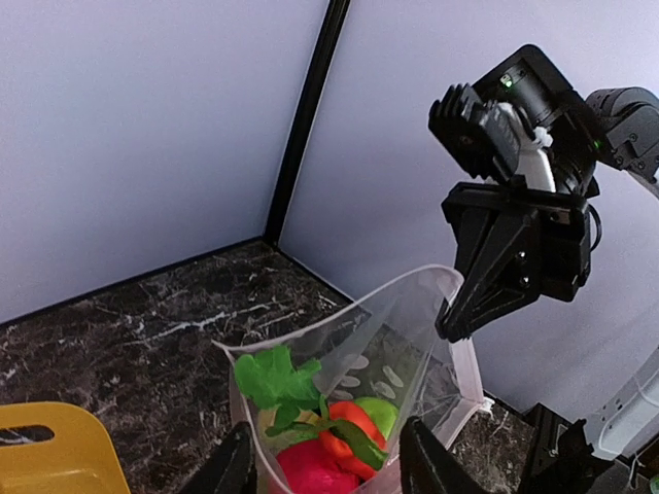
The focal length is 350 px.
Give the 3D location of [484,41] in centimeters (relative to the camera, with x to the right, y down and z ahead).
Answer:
(28.2, -35.6, 49.3)

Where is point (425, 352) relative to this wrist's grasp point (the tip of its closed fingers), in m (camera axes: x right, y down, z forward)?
(0.063, 0.011, 0.115)

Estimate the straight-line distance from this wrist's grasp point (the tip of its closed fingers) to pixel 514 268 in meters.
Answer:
0.159

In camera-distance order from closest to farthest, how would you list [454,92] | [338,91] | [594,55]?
[454,92], [594,55], [338,91]

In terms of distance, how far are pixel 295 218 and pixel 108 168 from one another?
45.8 centimetres

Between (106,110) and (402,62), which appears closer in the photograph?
(106,110)

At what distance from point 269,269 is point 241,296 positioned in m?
0.117

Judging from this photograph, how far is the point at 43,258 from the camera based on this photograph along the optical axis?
16.72 inches

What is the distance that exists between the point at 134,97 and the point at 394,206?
0.501 meters

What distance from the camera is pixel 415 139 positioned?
24.39 inches

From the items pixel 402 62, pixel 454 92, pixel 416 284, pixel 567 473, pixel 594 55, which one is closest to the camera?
pixel 454 92

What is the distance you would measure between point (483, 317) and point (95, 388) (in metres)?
0.453

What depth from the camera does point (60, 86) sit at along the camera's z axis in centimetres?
33.5

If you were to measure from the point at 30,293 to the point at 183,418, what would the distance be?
0.319 m

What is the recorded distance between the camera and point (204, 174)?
0.620 m

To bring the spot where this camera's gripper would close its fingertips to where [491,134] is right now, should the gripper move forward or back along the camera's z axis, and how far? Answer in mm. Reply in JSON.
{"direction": "forward", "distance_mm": 57}

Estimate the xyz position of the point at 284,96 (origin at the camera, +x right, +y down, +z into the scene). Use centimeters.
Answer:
(-7.4, -31.1, 67.6)

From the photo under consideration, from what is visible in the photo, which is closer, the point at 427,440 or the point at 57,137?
the point at 427,440

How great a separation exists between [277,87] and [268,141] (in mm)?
115

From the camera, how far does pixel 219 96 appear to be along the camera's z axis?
1.822 ft

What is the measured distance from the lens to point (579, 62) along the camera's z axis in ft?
1.339

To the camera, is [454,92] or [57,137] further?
[57,137]

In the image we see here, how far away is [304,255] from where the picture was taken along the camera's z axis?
2.763 feet

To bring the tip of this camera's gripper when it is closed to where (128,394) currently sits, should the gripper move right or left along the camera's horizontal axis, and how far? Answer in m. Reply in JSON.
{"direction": "left", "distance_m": 0.253}

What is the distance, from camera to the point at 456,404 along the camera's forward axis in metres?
0.201

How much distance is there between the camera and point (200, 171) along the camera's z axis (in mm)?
610

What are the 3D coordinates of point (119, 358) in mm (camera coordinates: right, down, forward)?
(-283, 155, 426)
